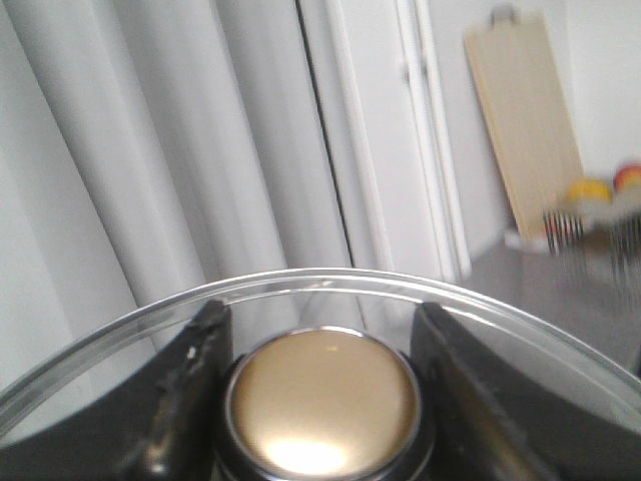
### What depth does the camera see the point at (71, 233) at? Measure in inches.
18.3in

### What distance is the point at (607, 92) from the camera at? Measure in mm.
1100mm

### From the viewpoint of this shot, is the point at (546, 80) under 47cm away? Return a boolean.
False

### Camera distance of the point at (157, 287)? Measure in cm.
54.6cm

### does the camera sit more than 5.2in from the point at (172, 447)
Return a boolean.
False

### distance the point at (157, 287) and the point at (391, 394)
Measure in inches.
20.2in

